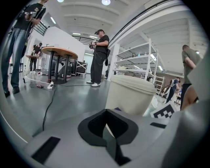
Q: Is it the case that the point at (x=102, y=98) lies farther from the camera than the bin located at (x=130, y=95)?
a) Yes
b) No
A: a
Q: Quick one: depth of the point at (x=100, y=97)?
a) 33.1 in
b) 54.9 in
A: a
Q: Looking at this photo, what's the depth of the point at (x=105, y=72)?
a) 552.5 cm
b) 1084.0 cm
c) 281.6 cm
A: a
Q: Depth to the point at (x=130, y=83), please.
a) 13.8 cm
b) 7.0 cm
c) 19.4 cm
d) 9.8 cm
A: c
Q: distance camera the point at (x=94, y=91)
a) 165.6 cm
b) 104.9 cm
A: b
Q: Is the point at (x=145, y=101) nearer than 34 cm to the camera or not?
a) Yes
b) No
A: a
